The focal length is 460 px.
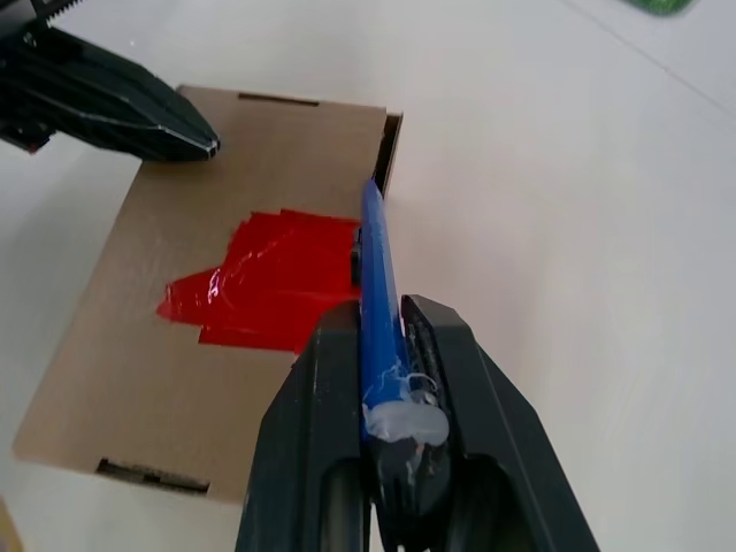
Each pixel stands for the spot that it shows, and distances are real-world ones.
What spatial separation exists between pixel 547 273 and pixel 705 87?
0.519ft

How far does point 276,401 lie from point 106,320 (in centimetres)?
9.9

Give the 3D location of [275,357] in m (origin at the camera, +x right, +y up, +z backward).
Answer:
(-0.025, -0.024, -0.131)

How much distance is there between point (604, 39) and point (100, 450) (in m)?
0.327

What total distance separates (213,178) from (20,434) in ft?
0.317

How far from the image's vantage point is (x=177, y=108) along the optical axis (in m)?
0.150

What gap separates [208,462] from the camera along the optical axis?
0.119 meters

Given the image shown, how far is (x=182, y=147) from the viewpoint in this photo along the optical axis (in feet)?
0.503

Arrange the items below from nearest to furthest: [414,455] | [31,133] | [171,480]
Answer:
[414,455], [171,480], [31,133]

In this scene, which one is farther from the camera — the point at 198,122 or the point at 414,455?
the point at 198,122

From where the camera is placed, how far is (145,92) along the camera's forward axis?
148 mm

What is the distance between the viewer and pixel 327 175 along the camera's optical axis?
16.1cm

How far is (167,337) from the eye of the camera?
0.135m

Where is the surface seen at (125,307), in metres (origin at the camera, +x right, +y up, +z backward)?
(-0.073, -0.010, -0.140)

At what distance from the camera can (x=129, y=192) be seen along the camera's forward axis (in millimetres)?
161

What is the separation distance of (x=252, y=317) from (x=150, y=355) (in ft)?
0.103

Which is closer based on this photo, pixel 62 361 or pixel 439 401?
pixel 439 401

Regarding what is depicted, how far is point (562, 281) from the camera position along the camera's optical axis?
211 millimetres

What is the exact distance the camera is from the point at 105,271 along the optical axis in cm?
14.7

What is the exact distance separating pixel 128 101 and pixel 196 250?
52 millimetres

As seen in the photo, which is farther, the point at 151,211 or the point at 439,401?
the point at 151,211

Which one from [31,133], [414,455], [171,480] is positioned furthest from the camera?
[31,133]

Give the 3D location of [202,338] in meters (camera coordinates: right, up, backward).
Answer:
(-0.047, -0.019, -0.134)
